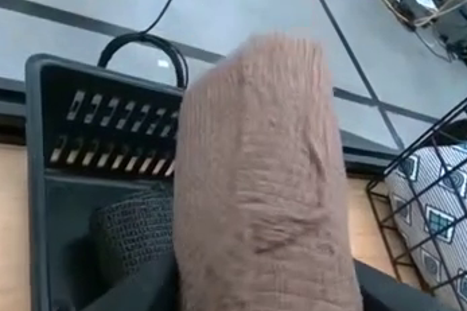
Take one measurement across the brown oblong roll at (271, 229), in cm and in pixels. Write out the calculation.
Actual size ≈ 3.5 cm
Edges: (174, 229), (347, 229)
Apparent size = 347 - 174 = 173 px
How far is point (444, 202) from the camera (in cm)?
27.1
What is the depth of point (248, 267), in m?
0.08
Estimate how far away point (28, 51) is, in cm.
131.0
